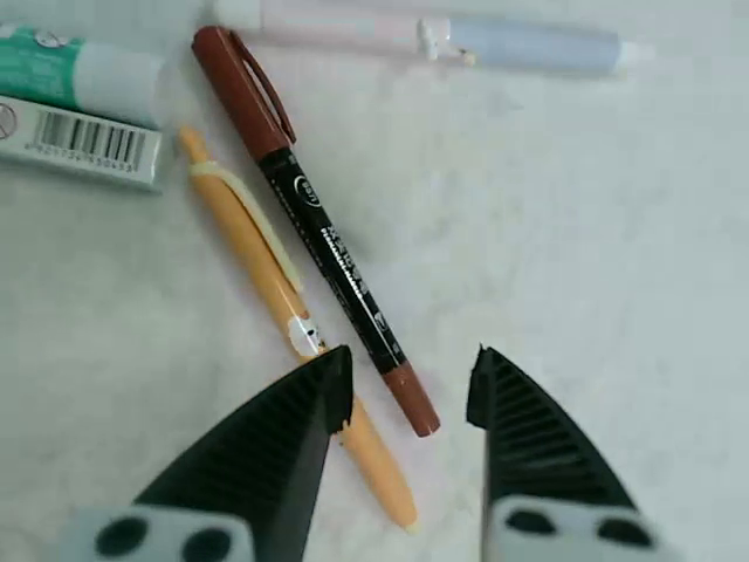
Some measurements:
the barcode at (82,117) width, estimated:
1.1 cm
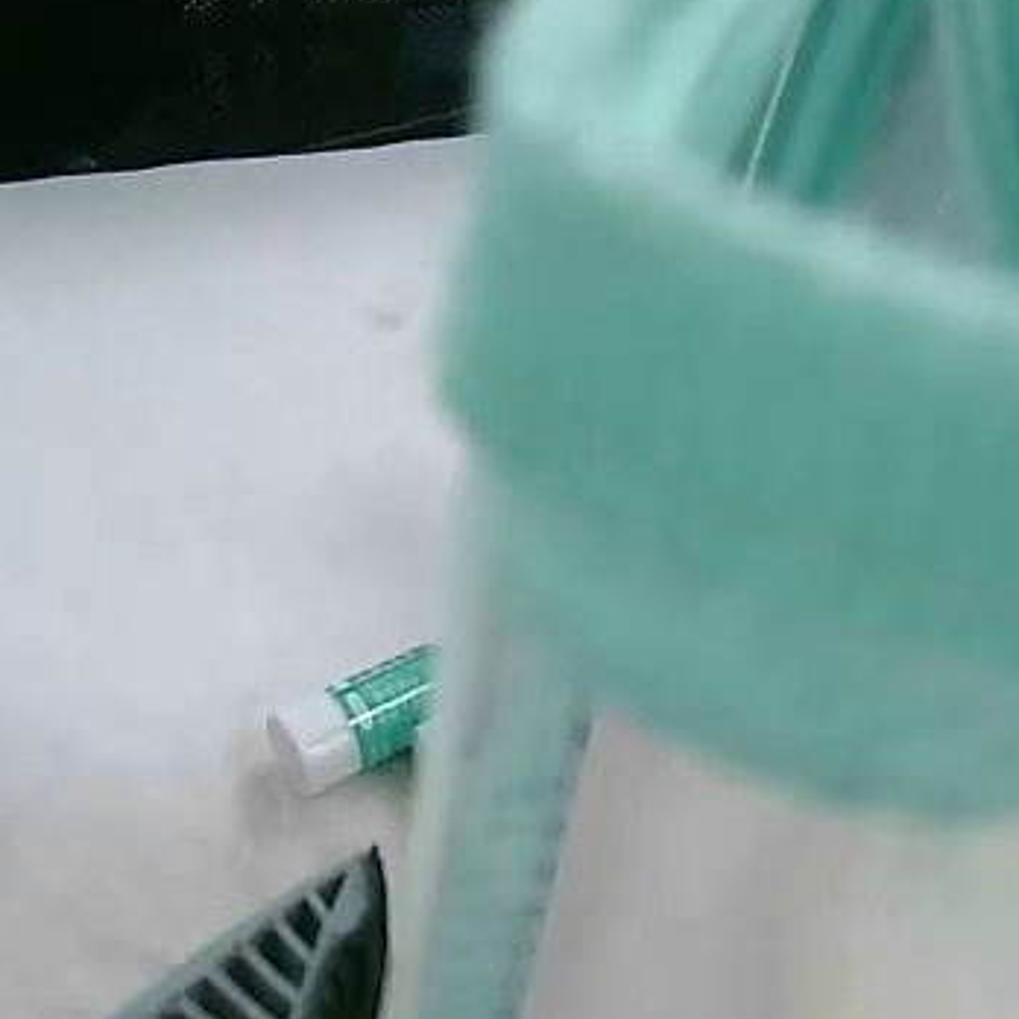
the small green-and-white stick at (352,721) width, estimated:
2.1 cm
